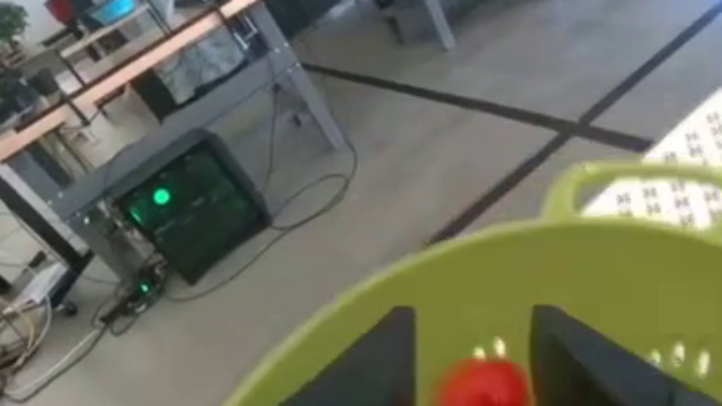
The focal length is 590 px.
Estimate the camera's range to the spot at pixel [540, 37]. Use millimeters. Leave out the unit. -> 3084
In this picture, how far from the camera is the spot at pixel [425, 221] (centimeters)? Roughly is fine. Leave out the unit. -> 227
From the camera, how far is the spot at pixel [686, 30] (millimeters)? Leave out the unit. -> 2409
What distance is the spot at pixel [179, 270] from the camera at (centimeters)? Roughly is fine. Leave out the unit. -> 288
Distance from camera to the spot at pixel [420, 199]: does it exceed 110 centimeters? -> yes
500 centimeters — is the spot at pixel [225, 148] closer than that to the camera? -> yes
